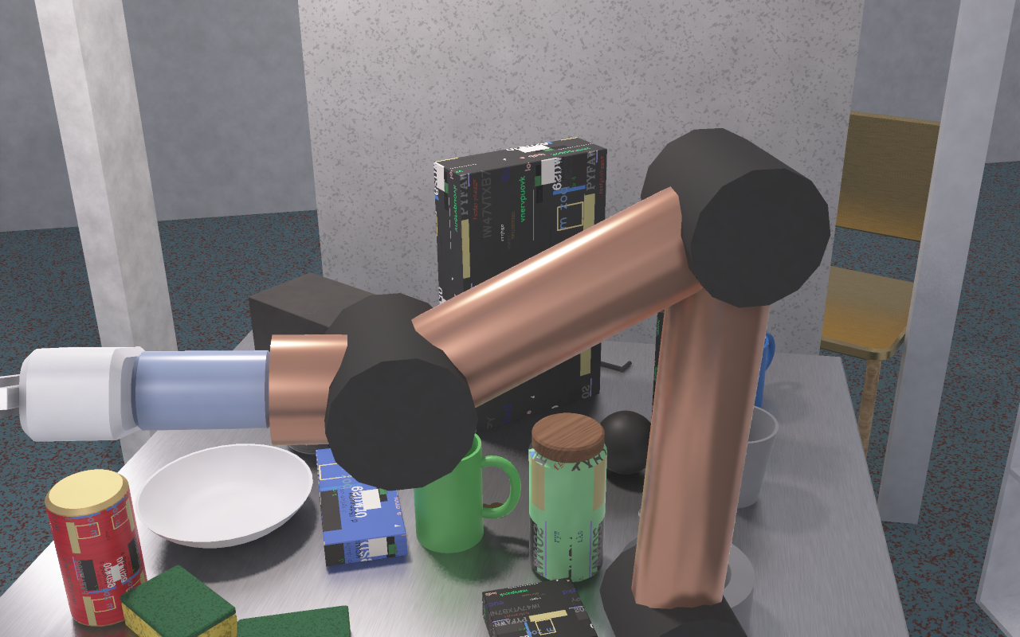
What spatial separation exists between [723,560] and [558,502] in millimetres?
219

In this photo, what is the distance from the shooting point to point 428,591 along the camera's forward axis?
92.9cm

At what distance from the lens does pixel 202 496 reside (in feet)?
3.474

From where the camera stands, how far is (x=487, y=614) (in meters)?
0.873

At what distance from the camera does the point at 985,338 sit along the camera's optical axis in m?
3.248

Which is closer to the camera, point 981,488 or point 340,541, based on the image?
point 340,541

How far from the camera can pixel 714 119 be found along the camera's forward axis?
151.2 centimetres

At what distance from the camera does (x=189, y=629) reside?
840 millimetres

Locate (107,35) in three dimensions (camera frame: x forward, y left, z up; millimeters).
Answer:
(2166, 841, 591)

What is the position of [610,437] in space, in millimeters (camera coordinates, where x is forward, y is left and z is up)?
(1065, -103, -122)

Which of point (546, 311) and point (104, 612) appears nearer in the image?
point (546, 311)

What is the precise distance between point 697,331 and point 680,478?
103 mm

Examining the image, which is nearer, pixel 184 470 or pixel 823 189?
pixel 184 470

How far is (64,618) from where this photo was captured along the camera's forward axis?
901mm

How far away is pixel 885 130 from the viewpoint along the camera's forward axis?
2380mm

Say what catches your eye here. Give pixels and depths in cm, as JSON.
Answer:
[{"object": "sponge", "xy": [178, 607], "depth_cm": 86.4}, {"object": "ball", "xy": [626, 441], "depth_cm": 105.9}]

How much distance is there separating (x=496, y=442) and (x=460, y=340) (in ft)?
1.936

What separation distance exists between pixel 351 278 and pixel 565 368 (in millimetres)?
623
